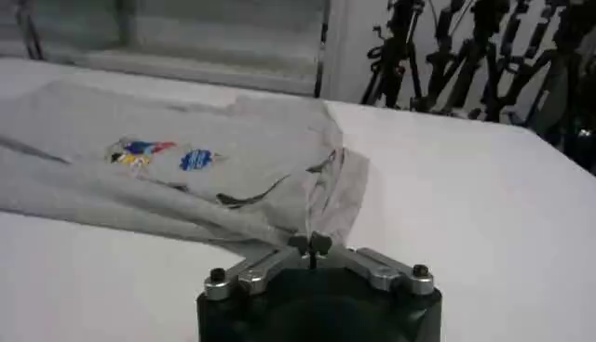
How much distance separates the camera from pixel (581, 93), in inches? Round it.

39 inches

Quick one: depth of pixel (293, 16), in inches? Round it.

50 inches

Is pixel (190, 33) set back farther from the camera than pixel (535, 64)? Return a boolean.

true

